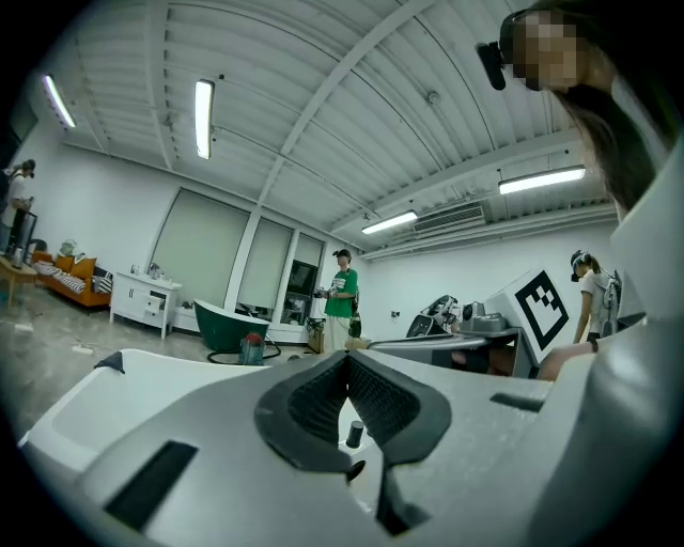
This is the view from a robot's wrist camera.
[request] Give the depth of the surface at <278, 243> relative to the camera. [m]
[reply] 3.48 m
[request] Checking: how far is the surface at <377, 241> from my camera right now, in m?
[reply] 4.35 m
[request] Tell me the distance between the surface at <477, 183> and the surface at <377, 241>. [m]
[reply] 2.79 m
[request] closer one? the surface at <477, 183> / the surface at <217, 299>
[reply] the surface at <477, 183>
[request] So how far away from us is the surface at <238, 200> in this picture, in m?
[reply] 2.90 m
[request] Please tell me the depth of the surface at <433, 261> as seen from the camera. [m]
[reply] 3.37 m
[request] depth from camera for the surface at <471, 292>
[m]
[reply] 2.60 m
